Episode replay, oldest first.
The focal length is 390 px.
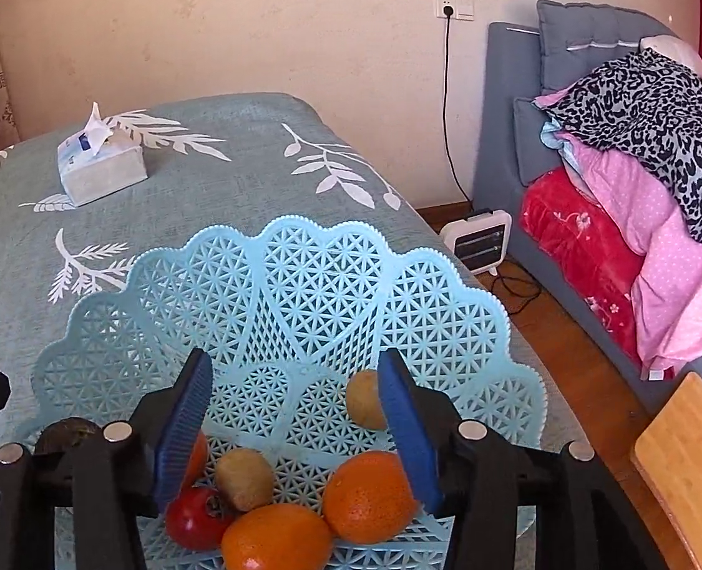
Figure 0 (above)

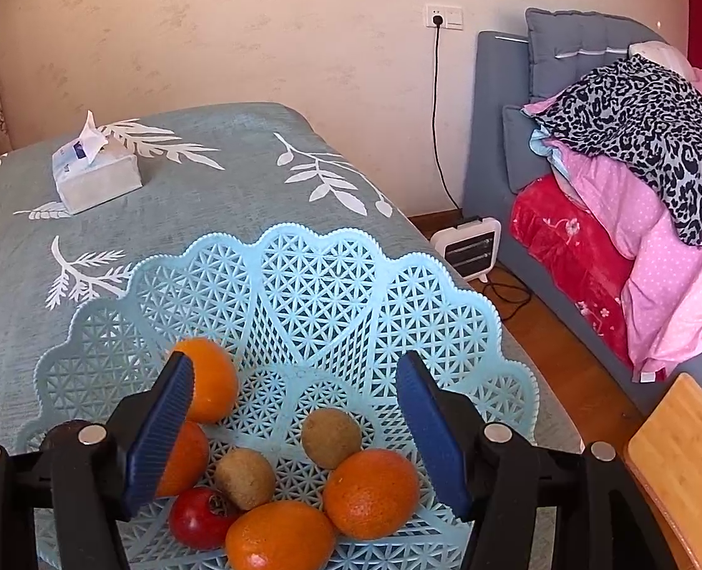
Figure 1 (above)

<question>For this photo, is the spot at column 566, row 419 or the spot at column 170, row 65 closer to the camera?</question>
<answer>spot at column 566, row 419</answer>
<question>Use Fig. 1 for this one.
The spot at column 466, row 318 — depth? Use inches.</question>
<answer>6.9</answer>
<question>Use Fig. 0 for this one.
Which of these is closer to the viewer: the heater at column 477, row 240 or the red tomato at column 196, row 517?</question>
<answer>red tomato</answer>
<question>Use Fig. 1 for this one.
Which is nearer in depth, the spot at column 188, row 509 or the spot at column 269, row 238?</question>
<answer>spot at column 188, row 509</answer>
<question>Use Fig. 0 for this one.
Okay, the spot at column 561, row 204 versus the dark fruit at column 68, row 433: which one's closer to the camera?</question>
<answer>dark fruit at column 68, row 433</answer>
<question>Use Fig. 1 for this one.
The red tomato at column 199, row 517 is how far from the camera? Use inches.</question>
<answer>4.8</answer>
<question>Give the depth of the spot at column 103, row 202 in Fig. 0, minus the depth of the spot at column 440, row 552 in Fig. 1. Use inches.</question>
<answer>8.4</answer>
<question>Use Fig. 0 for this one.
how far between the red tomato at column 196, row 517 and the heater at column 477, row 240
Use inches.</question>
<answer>51.3</answer>
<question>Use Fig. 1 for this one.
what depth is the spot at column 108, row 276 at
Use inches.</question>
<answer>10.2</answer>
